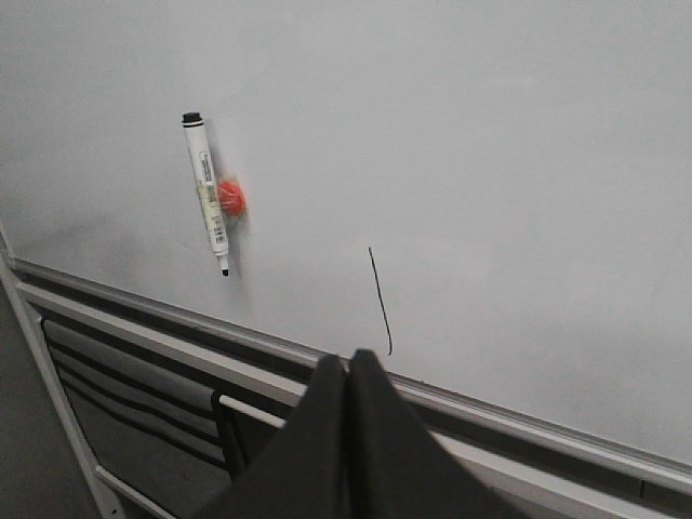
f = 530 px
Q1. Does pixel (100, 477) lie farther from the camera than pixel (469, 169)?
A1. Yep.

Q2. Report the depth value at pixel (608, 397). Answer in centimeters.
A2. Approx. 31.6 centimetres.

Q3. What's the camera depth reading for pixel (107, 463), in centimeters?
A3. Approx. 90.5 centimetres.

